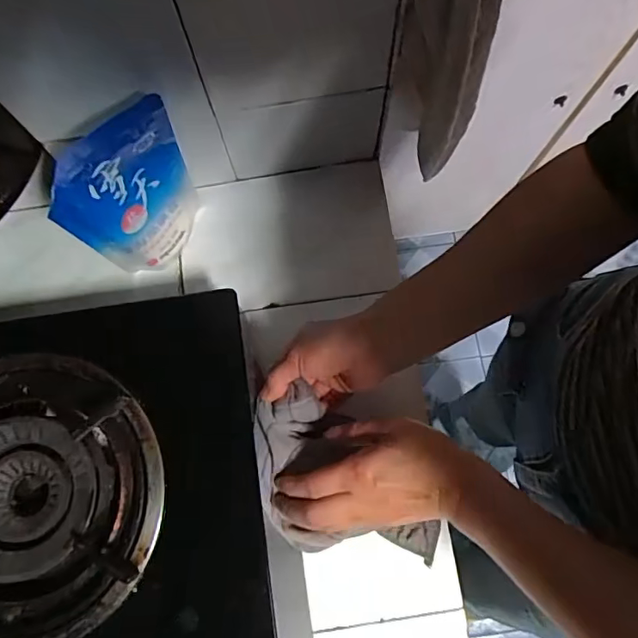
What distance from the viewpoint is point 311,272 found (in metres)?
0.530

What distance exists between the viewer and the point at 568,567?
0.304 meters

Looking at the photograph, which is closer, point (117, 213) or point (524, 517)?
point (524, 517)

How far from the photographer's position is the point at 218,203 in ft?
1.785

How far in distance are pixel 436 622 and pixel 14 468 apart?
38.6 cm

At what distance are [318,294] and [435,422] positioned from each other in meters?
0.646

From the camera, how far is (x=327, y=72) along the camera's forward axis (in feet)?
1.373

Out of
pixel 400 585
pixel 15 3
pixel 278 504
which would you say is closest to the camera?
pixel 15 3

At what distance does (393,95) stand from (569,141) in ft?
1.844

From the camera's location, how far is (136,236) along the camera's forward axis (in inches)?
17.89

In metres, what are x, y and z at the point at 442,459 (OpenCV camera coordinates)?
(0.089, 0.101, 0.371)

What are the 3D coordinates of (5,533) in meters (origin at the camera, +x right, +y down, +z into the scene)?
(-0.250, 0.171, 0.411)

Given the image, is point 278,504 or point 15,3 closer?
point 15,3

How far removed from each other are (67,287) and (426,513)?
0.407 m

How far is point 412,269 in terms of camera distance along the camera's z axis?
1264mm

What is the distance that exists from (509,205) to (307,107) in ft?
0.642

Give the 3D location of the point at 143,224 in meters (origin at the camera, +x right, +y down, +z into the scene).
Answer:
(-0.154, -0.082, 0.451)

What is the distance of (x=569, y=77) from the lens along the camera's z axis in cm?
74.7

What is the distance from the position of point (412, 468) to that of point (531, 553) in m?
0.092

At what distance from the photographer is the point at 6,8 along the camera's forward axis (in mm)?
330

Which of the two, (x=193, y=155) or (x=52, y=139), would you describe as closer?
(x=52, y=139)

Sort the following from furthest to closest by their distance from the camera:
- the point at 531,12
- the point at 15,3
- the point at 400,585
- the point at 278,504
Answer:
1. the point at 531,12
2. the point at 400,585
3. the point at 278,504
4. the point at 15,3

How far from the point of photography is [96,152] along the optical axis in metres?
0.369
